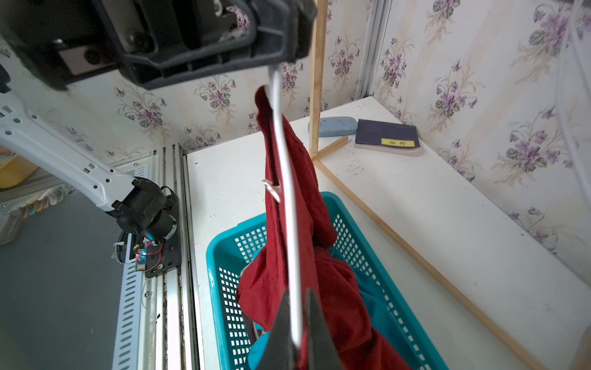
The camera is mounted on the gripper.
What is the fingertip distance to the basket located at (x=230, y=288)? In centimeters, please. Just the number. 31.1
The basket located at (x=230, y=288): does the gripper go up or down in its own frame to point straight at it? down
